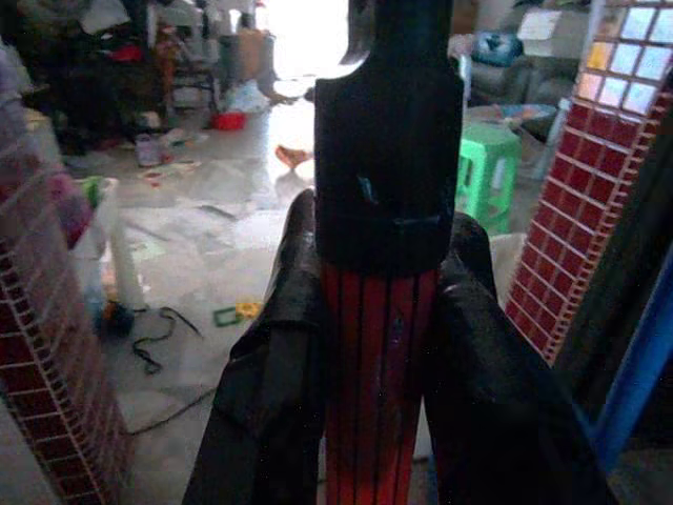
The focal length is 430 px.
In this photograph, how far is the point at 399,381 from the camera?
0.078 metres

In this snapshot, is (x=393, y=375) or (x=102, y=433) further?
(x=102, y=433)

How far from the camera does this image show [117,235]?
3.791ft

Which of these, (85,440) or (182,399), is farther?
(182,399)

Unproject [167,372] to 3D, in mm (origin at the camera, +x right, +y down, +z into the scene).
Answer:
(-440, 316, 1099)

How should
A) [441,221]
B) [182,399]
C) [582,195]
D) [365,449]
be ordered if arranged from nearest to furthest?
[441,221] → [365,449] → [582,195] → [182,399]

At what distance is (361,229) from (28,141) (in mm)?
675

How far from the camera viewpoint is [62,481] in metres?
0.692

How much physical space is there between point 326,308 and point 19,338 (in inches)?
24.55

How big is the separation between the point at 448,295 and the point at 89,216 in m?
1.000

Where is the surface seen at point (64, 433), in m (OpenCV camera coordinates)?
(-0.410, 0.275, 0.639)

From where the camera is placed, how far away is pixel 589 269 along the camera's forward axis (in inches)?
31.50

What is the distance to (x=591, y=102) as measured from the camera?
761mm

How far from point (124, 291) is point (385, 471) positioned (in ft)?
4.259

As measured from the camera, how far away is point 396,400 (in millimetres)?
81

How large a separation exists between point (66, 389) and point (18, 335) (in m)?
0.121

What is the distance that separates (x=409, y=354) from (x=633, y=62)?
817 mm

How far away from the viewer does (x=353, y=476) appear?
0.094m

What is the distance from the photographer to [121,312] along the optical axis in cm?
118.7

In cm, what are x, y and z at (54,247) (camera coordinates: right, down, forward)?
(-41.5, -0.3, 62.3)

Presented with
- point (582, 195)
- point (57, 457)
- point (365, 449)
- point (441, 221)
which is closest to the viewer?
point (441, 221)

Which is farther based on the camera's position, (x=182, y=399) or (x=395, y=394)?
(x=182, y=399)

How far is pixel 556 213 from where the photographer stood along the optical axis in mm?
861
